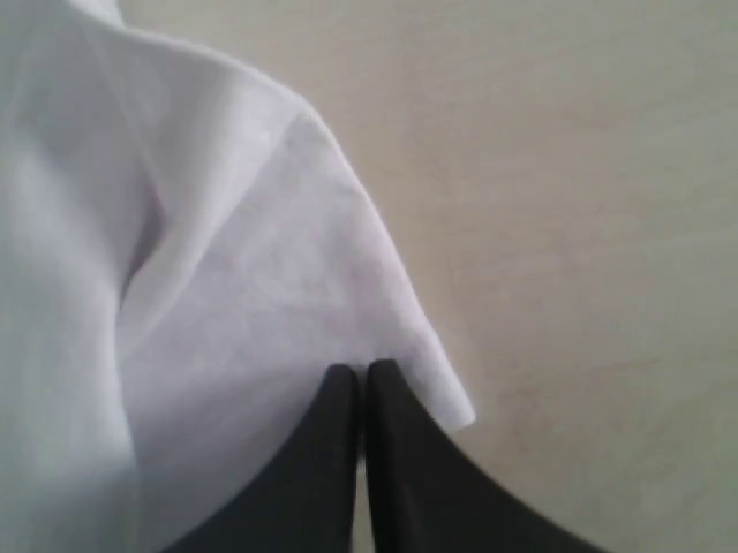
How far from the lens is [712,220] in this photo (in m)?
0.118

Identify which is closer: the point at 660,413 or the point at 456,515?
the point at 456,515

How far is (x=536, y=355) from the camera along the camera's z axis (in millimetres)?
121

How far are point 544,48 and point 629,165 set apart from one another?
0.030m

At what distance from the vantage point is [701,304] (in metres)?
0.119

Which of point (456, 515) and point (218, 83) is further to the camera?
point (218, 83)

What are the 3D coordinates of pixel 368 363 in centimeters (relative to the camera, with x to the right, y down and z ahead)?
(0.0, 2.4, 12.3)

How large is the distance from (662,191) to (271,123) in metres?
0.083

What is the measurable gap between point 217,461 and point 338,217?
0.060 m

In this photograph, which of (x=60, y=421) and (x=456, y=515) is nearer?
(x=456, y=515)

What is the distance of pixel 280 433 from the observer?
124mm

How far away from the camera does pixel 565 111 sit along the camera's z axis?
12.0 cm

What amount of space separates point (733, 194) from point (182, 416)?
125 mm

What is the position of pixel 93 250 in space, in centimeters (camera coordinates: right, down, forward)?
(-5.9, -0.1, 12.3)

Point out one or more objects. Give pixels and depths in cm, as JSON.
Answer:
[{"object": "sleeve", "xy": [288, 288], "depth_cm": 12.3}]

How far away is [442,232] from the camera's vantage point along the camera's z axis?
12.1cm

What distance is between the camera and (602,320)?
0.120 meters

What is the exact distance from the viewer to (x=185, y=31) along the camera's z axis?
0.406ft
